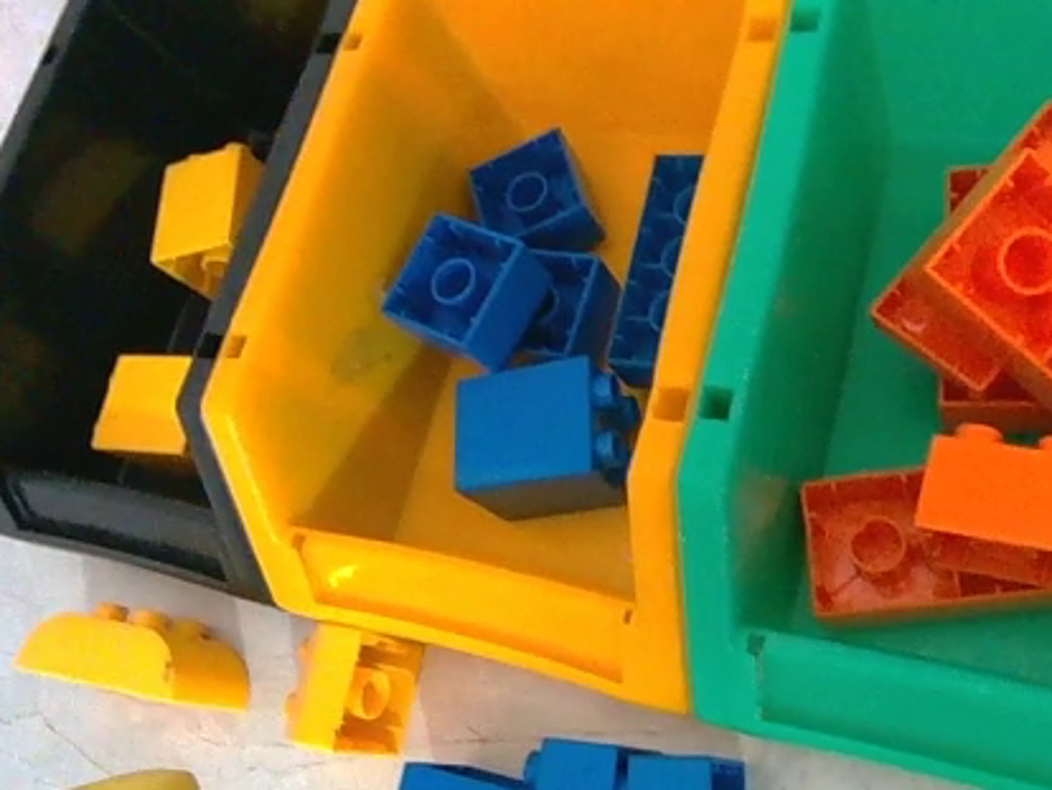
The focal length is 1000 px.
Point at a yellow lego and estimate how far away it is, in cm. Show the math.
Pixel: (138, 654)
Edges: (36, 629), (246, 677)
Size in pixels = √((246 - 36)² + (677 - 629)²) = 215 px
True size ≈ 6.4 cm
Depth = focal length · true size / size in pixels = 1000 · 6.4 / 215 = 29.8 cm
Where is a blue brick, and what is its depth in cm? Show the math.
Pixel: (641, 318)
Edges: (626, 382), (678, 157)
Size in pixels = √((678 - 626)² + (382 - 157)²) = 231 px
True size ≈ 6.5 cm
Depth = focal length · true size / size in pixels = 1000 · 6.5 / 231 = 28.1 cm
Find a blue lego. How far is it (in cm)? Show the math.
Pixel: (471, 288)
Edges: (411, 256), (529, 322)
Size in pixels = √((529 - 411)² + (322 - 256)²) = 135 px
True size ≈ 3.7 cm
Depth = focal length · true size / size in pixels = 1000 · 3.7 / 135 = 27.4 cm
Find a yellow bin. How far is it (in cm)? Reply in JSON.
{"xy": [623, 34], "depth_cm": 25.7}
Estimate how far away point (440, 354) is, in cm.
30.1
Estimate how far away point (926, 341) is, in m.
0.220
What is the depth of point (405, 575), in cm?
24.4
